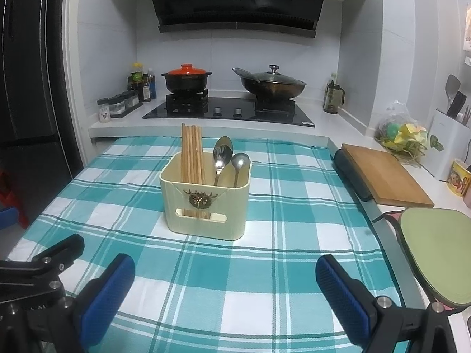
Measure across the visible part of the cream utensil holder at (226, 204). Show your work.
True size ≈ 15.2 cm
Opposite edges: (161, 189), (248, 199)
Apparent size = √((248 − 161)² + (199 − 189)²) = 88 px
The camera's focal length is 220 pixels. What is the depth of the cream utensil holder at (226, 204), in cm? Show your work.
Depth = focal length × true size ÷ apparent size = 220 × 15.2 ÷ 88 = 38.0 cm
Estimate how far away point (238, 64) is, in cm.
114.6
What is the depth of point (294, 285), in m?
0.34
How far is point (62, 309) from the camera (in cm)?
5.9
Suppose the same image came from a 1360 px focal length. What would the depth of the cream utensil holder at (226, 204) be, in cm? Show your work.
Depth = focal length × true size ÷ apparent size = 1360 × 15.2 ÷ 88 = 234.9 cm
